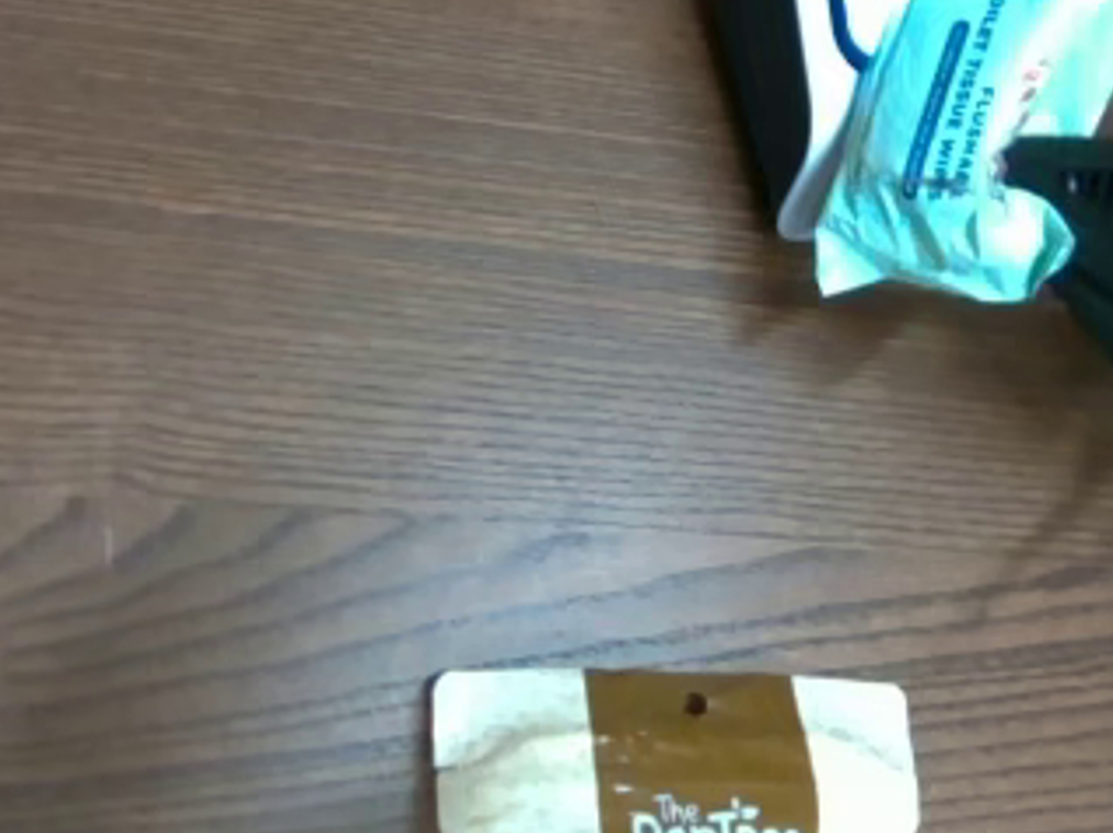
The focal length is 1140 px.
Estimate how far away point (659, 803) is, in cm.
31.4
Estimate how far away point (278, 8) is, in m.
0.36
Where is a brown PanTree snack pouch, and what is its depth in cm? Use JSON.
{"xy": [677, 806], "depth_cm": 31.5}
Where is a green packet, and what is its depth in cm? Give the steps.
Position in the image: (1009, 43)
Edges: (883, 47), (1093, 125)
Size in pixels = √((1093 − 883)² + (125 − 47)²) = 224 px
True size ≈ 6.2 cm
Distance from the camera = focal length × true size ÷ size in pixels = 1140 × 6.2 ÷ 224 = 31.6 cm
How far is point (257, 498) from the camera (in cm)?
33.3
